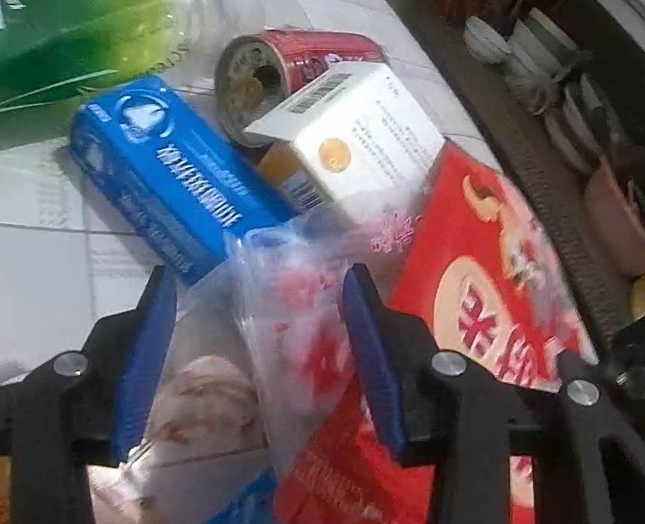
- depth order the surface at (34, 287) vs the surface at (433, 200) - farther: the surface at (433, 200)
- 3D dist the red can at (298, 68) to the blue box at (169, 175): 8.5 centimeters
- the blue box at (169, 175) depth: 16.9 centimeters
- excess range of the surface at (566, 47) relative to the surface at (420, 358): 76.7 centimeters
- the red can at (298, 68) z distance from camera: 20.7 centimeters
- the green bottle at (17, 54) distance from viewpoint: 12.7 centimeters
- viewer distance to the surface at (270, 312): 13.8 centimeters
